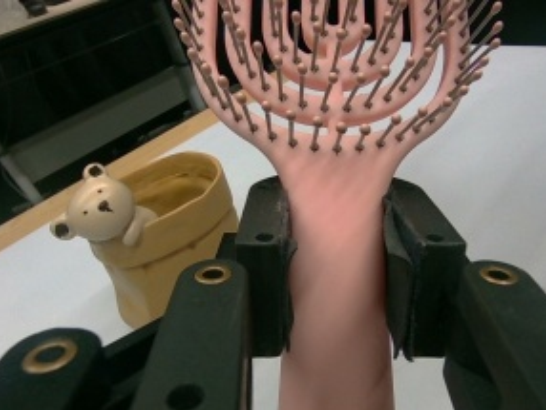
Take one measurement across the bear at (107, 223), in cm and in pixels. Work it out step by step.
Actual size: about 3.2 cm
Edge pixels: (72, 196), (134, 244)
Apparent size = sqrt((134 - 72)^2 + (244 - 196)^2) = 78 px
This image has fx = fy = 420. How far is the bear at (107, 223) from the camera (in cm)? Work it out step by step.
Distance = focal length * actual size / apparent size = 420 * 3.2 / 78 = 17.2 cm
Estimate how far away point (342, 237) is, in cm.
9.4
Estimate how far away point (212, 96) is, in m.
0.097
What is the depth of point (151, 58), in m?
1.713
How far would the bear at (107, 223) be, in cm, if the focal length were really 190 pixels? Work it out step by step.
Distance = focal length * actual size / apparent size = 190 * 3.2 / 78 = 7.8 cm
